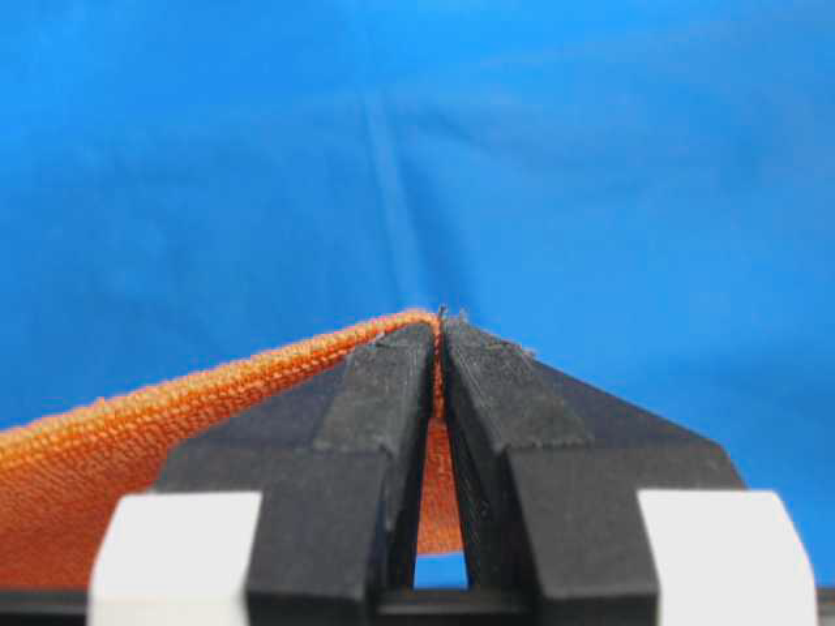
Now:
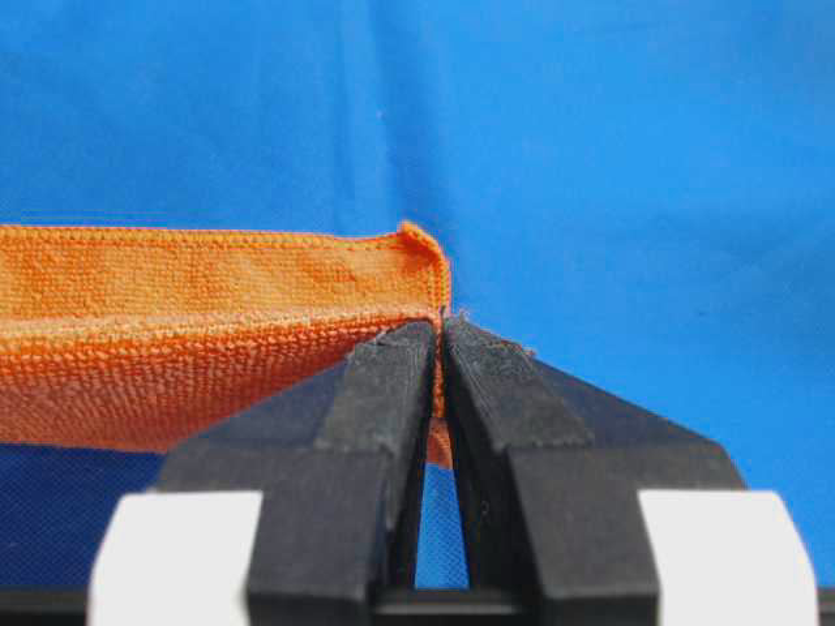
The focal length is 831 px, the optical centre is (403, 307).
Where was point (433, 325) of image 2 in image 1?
on the gripper
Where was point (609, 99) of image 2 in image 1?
[615, 251]
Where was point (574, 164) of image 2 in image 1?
[592, 317]
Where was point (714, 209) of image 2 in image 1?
[718, 339]
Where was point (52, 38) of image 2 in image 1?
[152, 276]
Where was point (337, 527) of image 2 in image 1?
on the gripper
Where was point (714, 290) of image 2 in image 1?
[725, 414]
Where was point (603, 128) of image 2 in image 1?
[613, 279]
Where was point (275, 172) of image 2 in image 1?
hidden
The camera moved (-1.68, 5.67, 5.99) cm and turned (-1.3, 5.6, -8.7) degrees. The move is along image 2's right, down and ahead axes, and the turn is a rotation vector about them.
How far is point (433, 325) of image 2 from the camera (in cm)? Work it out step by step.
In image 1: it moves with the camera, so can't triangulate
Estimated depth ≈ 15.5 cm
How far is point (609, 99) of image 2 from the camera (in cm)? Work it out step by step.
In image 1: (615, 251)
Lens distortion: small
Without the rotation = (615, 251) rotated by (1.3, -5.6, 8.7) degrees = (538, 259)
Parallax in y = 259 - 99 = 160 px
Pixels from centre = 259 - 307 = -48 px
Depth = (focal length * move down - pixels from centre * move ahead) / parallax = (831 * 5.67 - (-48) * 5.99) / 160 = (4711.77 - (-287.52)) / 160 = 4999.29 / 160 = 31.2 cm
